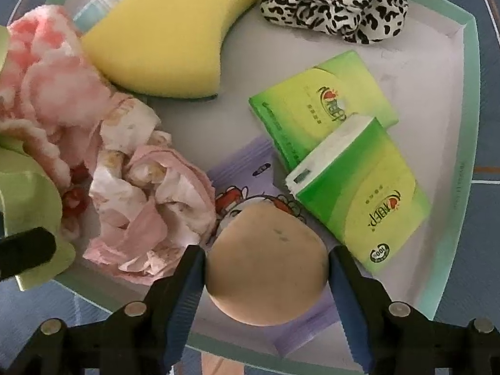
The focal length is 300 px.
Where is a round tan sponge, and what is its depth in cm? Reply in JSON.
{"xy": [267, 268], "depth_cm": 10.7}
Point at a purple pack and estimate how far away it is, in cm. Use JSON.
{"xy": [249, 171], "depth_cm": 14.0}
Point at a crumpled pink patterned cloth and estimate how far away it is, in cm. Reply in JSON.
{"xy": [146, 210], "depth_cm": 12.1}
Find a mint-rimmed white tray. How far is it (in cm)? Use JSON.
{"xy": [470, 123], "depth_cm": 13.9}
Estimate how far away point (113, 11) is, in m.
0.126
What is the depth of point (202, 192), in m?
0.127
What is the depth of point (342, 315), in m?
0.093
